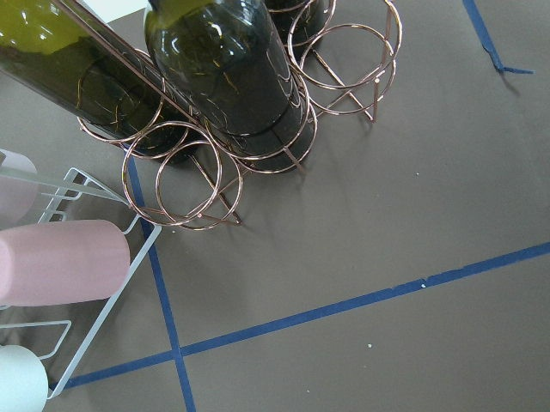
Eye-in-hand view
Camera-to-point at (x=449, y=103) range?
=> approx. 0.403 m
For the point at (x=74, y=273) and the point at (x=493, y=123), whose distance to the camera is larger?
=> the point at (x=493, y=123)
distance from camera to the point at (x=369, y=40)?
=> approx. 0.426 m
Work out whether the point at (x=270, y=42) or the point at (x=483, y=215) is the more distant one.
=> the point at (x=483, y=215)
